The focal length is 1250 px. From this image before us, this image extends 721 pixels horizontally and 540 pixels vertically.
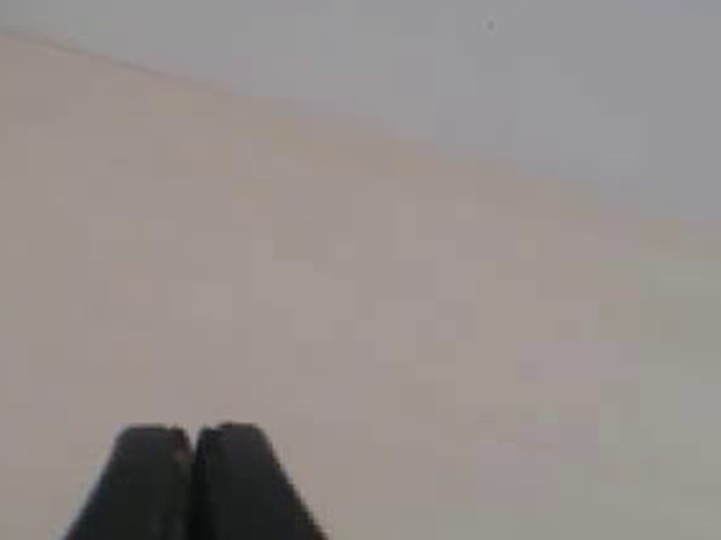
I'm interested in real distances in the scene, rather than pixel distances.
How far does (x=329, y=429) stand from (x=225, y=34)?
10.55 inches

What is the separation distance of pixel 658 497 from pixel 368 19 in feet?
0.92

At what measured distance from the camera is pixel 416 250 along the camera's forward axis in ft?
1.95

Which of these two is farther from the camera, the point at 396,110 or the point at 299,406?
the point at 396,110

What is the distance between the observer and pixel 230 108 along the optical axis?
659 millimetres

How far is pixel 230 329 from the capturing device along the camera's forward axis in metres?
0.49

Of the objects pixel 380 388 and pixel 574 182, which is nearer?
pixel 380 388

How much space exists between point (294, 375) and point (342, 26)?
23.4cm

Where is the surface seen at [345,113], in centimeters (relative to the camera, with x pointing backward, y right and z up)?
(-67.9, -0.8, 8.5)

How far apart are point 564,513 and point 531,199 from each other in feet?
0.80

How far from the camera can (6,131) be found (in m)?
0.57

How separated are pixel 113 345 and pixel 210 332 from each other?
43 mm

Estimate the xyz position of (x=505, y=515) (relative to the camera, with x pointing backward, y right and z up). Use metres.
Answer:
(-0.454, 0.049, -0.084)

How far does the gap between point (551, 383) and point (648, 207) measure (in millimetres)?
202

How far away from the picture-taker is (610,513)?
474mm

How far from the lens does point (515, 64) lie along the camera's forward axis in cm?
65.9

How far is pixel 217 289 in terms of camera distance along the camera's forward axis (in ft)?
1.69

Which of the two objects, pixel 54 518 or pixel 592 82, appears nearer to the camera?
pixel 54 518

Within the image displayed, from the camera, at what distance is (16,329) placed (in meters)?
0.45

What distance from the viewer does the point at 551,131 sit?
2.239ft

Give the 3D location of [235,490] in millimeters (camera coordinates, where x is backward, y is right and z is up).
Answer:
(-102, -10, -18)
